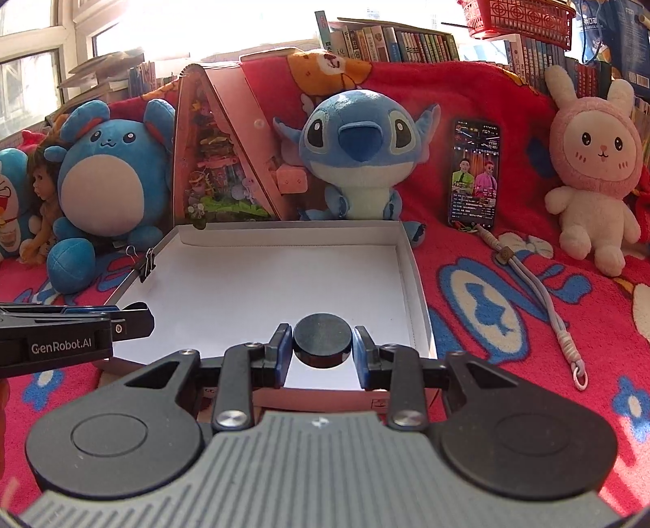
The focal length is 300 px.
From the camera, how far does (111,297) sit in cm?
25.1

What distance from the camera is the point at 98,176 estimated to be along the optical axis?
0.315 m

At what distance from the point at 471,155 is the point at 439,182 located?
6.3 cm

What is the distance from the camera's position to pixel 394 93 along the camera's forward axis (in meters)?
0.375

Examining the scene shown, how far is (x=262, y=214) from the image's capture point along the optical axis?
378mm

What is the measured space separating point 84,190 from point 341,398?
1.337ft

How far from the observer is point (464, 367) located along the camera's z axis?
0.251 ft

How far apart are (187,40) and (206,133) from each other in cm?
43.0

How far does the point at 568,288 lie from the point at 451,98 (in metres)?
0.299

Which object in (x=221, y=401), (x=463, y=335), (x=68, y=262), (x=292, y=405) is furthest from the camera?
(x=68, y=262)

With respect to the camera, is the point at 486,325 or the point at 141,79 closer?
the point at 486,325

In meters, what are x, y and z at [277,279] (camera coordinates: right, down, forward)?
(-0.047, 0.022, 0.321)

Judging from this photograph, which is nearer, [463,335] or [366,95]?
[463,335]

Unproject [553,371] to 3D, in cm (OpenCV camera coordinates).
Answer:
(20.1, 9.8, 19.1)

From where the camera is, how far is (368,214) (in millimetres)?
354

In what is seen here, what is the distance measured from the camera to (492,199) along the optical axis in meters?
0.383

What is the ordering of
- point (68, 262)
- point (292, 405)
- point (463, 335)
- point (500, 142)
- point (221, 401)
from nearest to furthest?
1. point (221, 401)
2. point (292, 405)
3. point (463, 335)
4. point (68, 262)
5. point (500, 142)

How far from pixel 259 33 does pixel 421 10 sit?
329mm

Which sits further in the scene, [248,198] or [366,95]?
[248,198]

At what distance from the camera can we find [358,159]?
1.018 feet

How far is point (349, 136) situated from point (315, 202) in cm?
11.0

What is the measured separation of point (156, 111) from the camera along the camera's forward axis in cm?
33.3

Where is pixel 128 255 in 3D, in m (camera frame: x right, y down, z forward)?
(-0.285, -0.005, 0.382)
